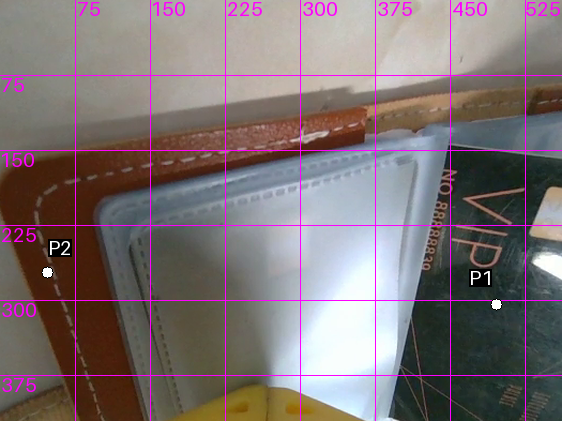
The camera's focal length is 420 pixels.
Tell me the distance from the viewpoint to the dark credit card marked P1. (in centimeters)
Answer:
Roughly 9.3 centimeters from the viewpoint.
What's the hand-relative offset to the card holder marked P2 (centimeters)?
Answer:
Move 3.1 centimeters left, 4.4 centimeters up and 1.8 centimeters back.
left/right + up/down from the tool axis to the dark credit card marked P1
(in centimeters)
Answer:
5.1 centimeters right and 2.1 centimeters up, roughly.
